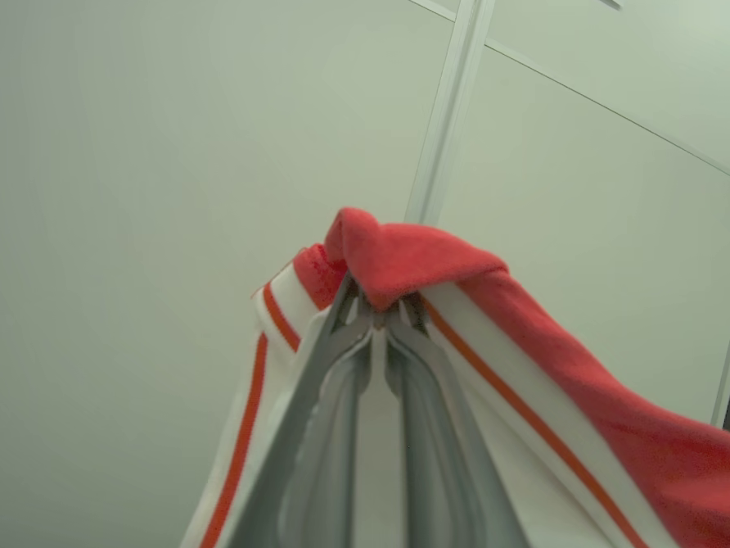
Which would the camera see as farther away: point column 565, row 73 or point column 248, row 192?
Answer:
point column 565, row 73
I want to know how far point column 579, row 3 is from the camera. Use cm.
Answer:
82.6
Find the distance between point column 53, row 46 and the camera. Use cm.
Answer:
52.5
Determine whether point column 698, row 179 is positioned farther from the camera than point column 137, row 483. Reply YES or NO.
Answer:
YES.
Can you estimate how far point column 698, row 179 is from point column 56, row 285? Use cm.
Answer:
137.5
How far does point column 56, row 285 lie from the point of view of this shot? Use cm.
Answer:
56.4
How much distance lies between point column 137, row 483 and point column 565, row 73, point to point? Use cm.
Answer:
110.5
